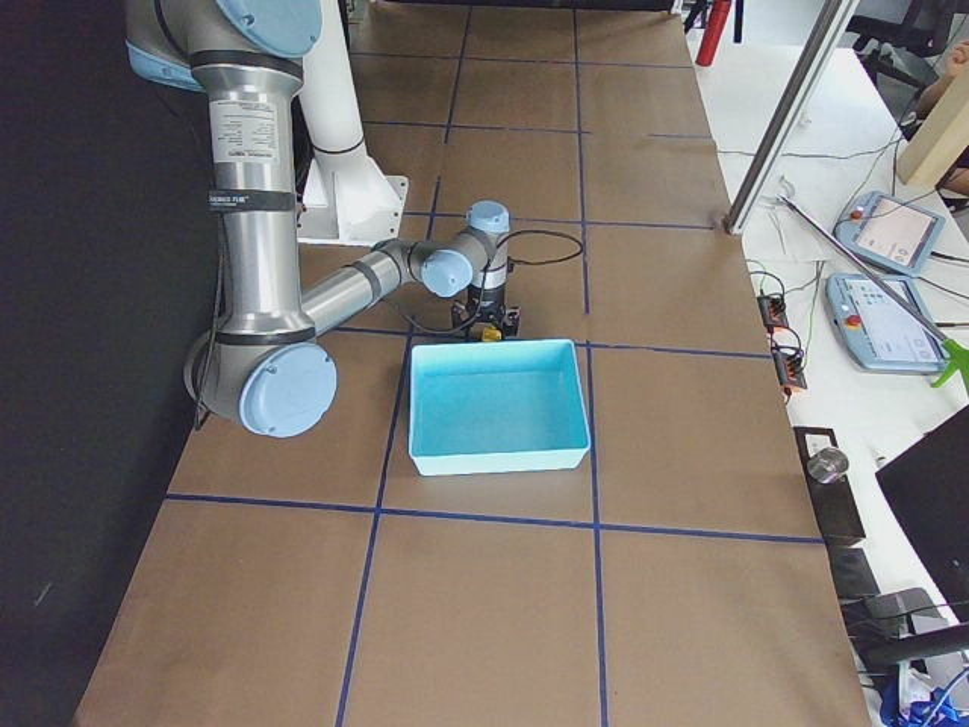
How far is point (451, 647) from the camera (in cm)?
89.6
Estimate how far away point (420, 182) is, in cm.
156.4
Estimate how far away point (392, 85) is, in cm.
185.1
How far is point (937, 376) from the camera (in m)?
1.300
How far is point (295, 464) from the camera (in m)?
1.075
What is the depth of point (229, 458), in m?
1.085
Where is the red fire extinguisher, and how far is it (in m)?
(706, 53), 2.094 m
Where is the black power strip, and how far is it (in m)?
(788, 362), 1.285 m
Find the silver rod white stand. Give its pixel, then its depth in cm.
(954, 356), 125.0 cm
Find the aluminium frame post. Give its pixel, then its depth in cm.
(831, 23), 101.5 cm
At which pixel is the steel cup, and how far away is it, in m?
(827, 465), 1.086 m
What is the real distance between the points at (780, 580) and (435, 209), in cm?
114.1
